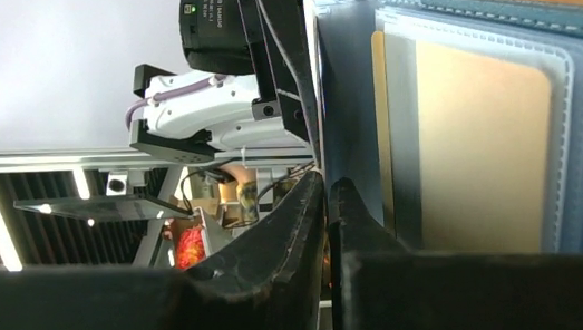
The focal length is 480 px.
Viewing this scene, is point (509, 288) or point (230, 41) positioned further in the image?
point (230, 41)

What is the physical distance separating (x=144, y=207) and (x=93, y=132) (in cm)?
17.1

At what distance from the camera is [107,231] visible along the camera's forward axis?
4834mm

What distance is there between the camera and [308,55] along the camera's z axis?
0.22 m

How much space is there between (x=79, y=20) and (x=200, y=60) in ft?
1.88

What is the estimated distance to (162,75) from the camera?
1.776ft

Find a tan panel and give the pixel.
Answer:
(486,148)

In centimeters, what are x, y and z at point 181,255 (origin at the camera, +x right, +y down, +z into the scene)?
(-104.2, 86.2, 483.9)

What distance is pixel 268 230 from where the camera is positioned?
0.10 meters

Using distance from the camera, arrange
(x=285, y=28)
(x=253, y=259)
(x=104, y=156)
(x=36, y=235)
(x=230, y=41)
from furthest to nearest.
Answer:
1. (x=36, y=235)
2. (x=104, y=156)
3. (x=230, y=41)
4. (x=285, y=28)
5. (x=253, y=259)

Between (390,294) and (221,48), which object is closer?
(390,294)

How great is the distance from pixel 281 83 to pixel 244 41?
0.09 m

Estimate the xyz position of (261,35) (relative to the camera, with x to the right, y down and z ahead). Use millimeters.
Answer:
(-16, -71, 259)

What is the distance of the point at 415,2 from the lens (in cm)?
10.7

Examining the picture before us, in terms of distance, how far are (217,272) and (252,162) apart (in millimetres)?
873

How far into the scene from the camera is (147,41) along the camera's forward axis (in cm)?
83.4

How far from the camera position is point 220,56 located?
34.2 cm

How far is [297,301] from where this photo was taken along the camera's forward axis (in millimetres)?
87
